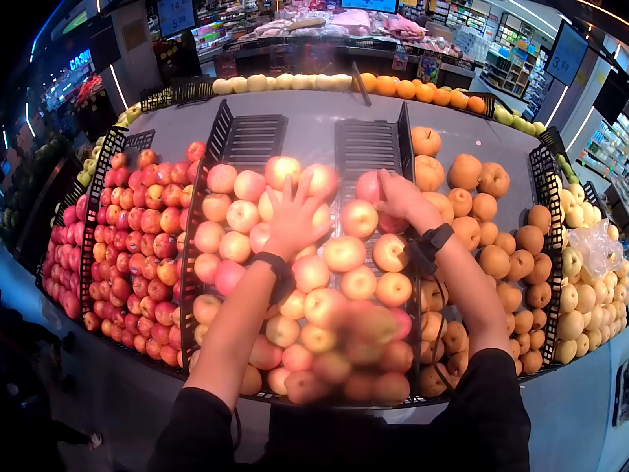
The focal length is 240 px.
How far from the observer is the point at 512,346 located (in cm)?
42.8

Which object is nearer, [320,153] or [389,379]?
[389,379]

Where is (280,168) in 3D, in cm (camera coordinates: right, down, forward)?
(-7.9, -15.0, 52.3)

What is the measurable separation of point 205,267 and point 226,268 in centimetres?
6.1

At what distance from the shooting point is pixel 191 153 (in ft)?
1.863

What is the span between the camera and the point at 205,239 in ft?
1.703

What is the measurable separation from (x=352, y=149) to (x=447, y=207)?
0.930ft

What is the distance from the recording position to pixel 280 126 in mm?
632

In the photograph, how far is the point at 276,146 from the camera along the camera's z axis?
629 millimetres

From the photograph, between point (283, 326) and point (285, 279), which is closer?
point (285, 279)

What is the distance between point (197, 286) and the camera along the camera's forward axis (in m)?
0.577

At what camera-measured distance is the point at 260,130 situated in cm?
63.8

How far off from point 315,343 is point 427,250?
305 millimetres

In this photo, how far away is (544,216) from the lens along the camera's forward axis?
1.493 ft

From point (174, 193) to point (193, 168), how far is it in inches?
3.28

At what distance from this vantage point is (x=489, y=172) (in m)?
0.507

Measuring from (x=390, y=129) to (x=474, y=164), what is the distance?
9.76 inches

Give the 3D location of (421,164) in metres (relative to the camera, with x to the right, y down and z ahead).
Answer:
(0.249, -0.171, 0.514)

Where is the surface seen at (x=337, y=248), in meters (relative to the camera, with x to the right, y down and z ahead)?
(0.047, 0.025, 0.488)

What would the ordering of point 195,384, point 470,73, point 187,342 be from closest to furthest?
point 195,384, point 187,342, point 470,73

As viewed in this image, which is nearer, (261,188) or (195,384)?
(195,384)

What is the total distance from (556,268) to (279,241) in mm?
772

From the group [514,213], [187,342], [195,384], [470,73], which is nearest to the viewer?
[195,384]
